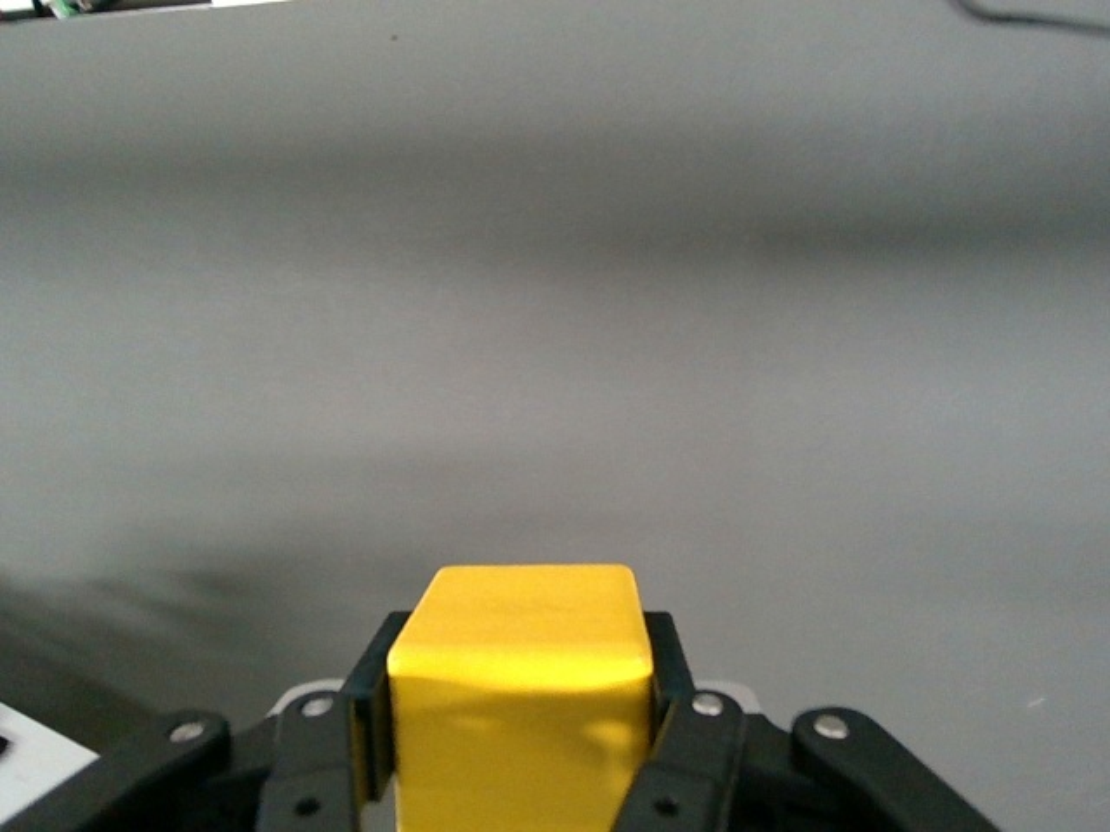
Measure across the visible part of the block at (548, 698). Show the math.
True size ≈ 4.8 cm
Endpoints: (391, 698), (654, 698)
Size in the image = 654 − 391 = 263 px
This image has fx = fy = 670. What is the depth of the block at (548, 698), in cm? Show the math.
Depth = focal length × true size / size in the image = 670 × 4.8 / 263 = 12.2 cm
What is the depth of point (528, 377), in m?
0.492
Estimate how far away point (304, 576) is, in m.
0.541
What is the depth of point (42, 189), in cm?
52.6
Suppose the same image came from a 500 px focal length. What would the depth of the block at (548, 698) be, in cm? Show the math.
Depth = focal length × true size / size in the image = 500 × 4.8 / 263 = 9.1 cm
